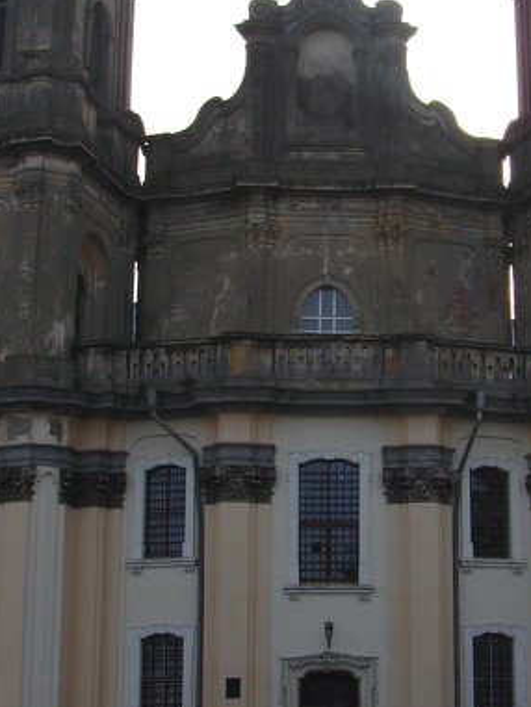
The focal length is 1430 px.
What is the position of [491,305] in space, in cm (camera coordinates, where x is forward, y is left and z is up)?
(3589, -569, 122)

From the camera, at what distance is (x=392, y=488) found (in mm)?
31379

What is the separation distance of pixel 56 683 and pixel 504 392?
11697 millimetres

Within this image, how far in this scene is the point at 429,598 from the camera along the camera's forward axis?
30579 mm

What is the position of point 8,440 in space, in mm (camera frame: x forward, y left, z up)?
(31642, 5577, -1903)

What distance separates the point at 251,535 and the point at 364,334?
5.48 m

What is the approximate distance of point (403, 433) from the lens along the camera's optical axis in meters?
31.6

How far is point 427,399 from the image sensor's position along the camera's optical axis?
103ft

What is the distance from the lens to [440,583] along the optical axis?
30768 millimetres

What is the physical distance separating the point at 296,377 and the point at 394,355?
7.44ft

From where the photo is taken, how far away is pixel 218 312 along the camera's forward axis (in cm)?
3517

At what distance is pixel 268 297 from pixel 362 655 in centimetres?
908

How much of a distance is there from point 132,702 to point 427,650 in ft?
21.4

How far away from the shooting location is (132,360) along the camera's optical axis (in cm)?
3275

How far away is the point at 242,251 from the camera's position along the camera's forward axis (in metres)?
35.2

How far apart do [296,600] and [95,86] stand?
14.2 meters

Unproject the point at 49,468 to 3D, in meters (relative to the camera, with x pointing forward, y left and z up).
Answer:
(31.46, 4.67, -2.50)

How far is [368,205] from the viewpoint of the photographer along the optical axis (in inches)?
1393
